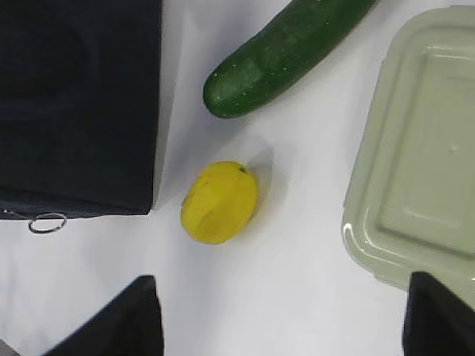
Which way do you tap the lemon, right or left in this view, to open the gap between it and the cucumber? left
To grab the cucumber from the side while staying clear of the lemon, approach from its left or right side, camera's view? right
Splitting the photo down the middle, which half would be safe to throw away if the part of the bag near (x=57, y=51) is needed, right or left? right
